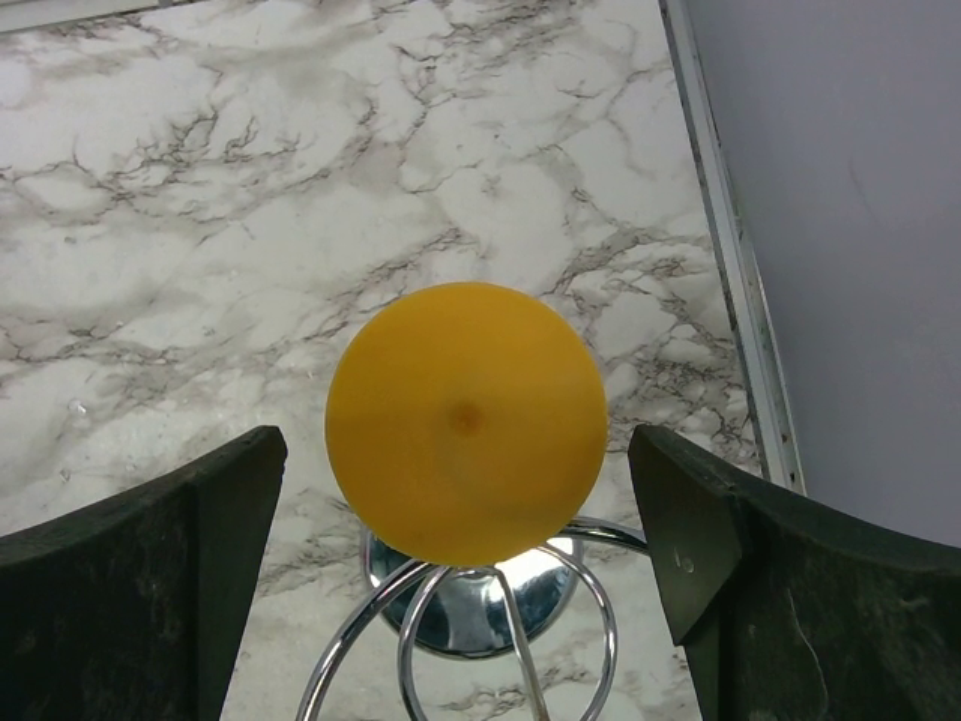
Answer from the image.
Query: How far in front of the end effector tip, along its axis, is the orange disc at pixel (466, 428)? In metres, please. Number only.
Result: 0.005
